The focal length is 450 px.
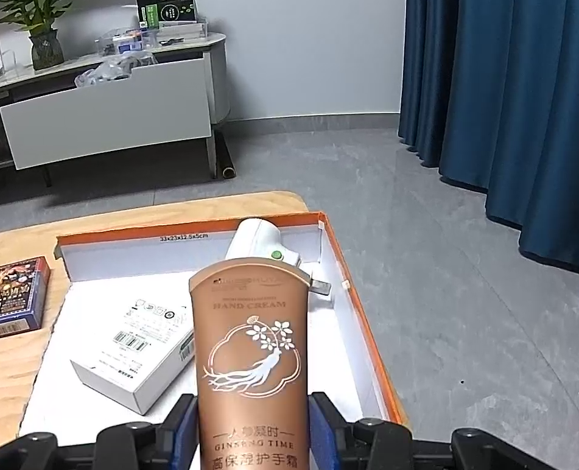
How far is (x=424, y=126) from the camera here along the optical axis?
1.54 m

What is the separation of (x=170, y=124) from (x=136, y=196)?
0.28 metres

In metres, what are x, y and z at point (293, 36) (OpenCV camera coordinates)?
(0.026, -0.768, 1.635)

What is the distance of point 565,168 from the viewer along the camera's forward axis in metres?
0.95

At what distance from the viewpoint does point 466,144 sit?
1.38m

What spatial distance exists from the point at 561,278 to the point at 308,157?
957 mm

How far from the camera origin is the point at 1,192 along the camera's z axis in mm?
1484

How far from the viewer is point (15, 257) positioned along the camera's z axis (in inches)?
16.69

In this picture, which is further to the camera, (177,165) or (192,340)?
(177,165)

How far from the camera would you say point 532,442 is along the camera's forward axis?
0.65 m

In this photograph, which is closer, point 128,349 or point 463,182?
point 128,349

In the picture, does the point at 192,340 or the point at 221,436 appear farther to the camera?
the point at 192,340

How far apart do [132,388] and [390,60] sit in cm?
176.5

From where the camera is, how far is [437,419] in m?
0.71

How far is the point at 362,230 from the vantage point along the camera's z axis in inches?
47.96

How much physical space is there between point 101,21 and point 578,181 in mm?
1609

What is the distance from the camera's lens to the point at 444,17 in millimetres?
1308

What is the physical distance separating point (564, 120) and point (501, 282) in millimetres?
425

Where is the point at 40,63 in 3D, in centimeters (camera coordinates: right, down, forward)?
(-79.6, -59.7, 126.2)

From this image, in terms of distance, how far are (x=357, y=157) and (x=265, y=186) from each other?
411mm

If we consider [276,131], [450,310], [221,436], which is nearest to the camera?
[221,436]

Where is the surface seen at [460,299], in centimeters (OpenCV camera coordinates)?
(38.8, 13.5, 96.9)

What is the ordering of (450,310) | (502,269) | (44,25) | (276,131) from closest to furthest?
(450,310), (502,269), (44,25), (276,131)
